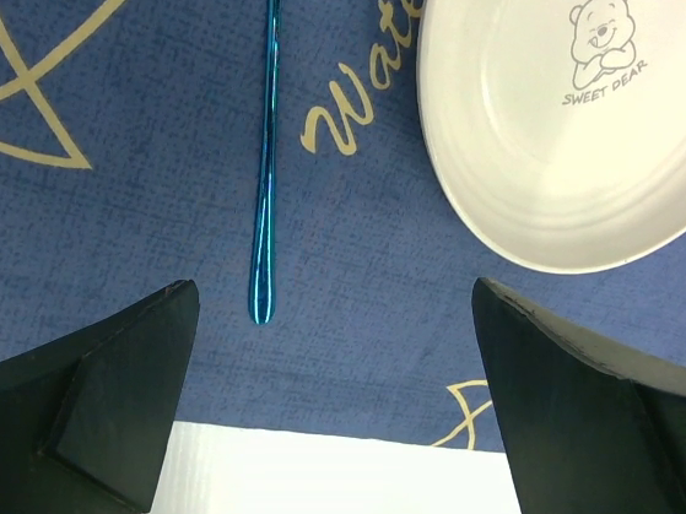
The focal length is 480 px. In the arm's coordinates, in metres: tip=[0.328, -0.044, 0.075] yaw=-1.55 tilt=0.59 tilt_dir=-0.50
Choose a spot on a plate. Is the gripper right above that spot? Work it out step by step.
Plate: pixel (567, 59)
Spot straight below the gripper: (292, 230)
Offset right in the picture ≈ 0.120 m
Offset up in the picture ≈ 0.066 m
Picture right, in the arm's axes = (cos(yaw), sin(yaw)) = (cos(-1.55), sin(-1.55)) = (0.021, -1.000)
Picture up, in the arm's axes = (-sin(yaw), cos(yaw)) = (1.000, 0.021)
Move = offset right × picture right + offset up × picture up = 0.120 × (0.021, -1.000) + 0.066 × (1.000, 0.021) = (0.069, -0.119) m
New position = tip + move = (0.328, -0.044) + (0.069, -0.119) = (0.397, -0.163) m
Distance to move = √(0.069² + (-0.119)²) = 0.138 m
Lined up (within 0.02 m)? 0.138 ≥ 0.02, so no
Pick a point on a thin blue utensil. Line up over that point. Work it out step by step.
Thin blue utensil: pixel (263, 265)
Spot straight below the gripper: (292, 230)
Offset right in the picture ≈ -0.012 m
Offset up in the picture ≈ -0.015 m
Picture right, in the arm's axes = (cos(yaw), sin(yaw)) = (cos(-1.55), sin(-1.55)) = (0.021, -1.000)
Picture up, in the arm's axes = (-sin(yaw), cos(yaw)) = (1.000, 0.021)
Move = offset right × picture right + offset up × picture up = -0.012 × (0.021, -1.000) + (-0.015) × (1.000, 0.021) = (-0.015, 0.012) m
New position = tip + move = (0.328, -0.044) + (-0.015, 0.012) = (0.313, -0.032) m
Distance to move = √((-0.015)² + 0.012²) = 0.019 m
Already lined up (within 0.02 m)? 0.019 < 0.02, so yes
